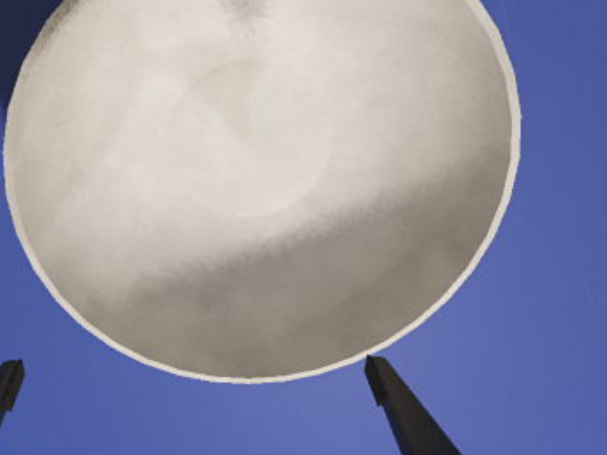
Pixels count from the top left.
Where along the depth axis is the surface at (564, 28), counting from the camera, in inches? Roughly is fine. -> 10in
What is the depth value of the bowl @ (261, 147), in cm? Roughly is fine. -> 25cm
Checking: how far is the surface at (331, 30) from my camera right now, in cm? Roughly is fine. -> 23cm
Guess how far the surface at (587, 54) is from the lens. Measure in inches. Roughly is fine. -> 10in
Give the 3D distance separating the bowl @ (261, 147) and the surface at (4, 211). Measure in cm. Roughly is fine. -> 12cm
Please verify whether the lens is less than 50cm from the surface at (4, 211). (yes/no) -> Yes
